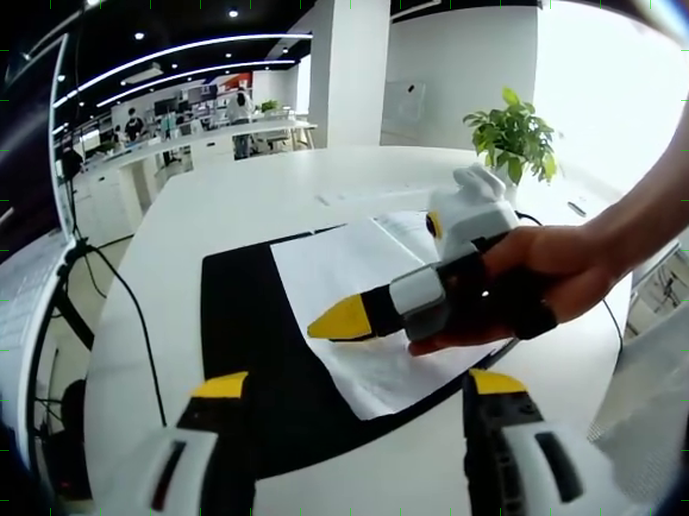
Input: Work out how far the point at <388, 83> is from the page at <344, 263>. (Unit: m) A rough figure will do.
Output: 3.8 m.
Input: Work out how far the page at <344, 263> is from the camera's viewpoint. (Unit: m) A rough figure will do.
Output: 0.3 m.
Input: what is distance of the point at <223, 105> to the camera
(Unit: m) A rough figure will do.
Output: 3.6 m.
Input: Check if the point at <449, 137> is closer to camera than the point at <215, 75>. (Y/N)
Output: Y.
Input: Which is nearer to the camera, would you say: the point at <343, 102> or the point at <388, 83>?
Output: The point at <343, 102>.
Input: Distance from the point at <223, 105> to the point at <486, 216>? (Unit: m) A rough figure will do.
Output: 5.0 m.
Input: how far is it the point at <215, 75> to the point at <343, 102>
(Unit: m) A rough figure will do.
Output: 5.1 m.
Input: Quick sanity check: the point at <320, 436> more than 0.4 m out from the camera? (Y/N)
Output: N.
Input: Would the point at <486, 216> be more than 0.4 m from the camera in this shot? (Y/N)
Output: N.
